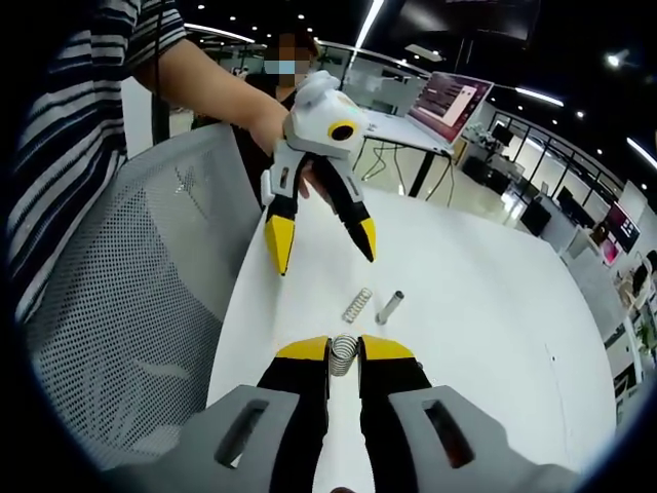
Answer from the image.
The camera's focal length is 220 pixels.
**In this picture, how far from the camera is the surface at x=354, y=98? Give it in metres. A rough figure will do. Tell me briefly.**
Roughly 4.36 metres from the viewpoint.

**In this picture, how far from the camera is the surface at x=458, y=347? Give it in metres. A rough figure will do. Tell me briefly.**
Roughly 0.25 metres from the viewpoint.

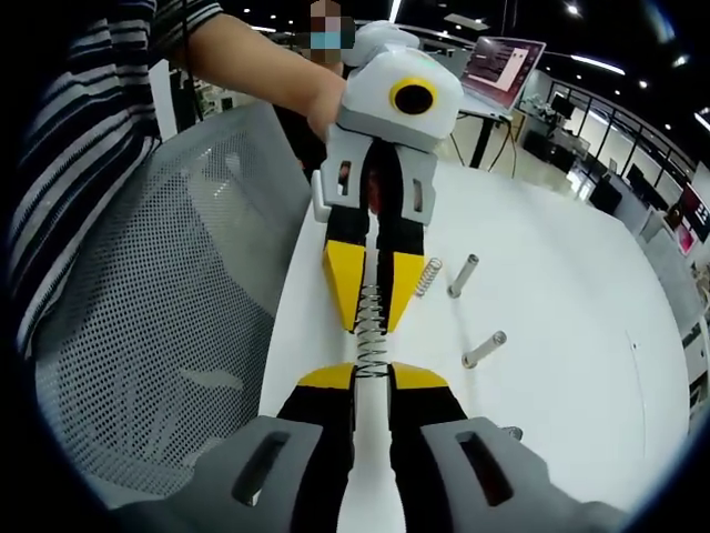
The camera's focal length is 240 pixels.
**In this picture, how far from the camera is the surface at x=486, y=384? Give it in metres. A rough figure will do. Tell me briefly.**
Roughly 0.18 metres from the viewpoint.

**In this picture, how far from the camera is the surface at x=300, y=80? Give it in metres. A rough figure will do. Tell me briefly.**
Roughly 0.17 metres from the viewpoint.

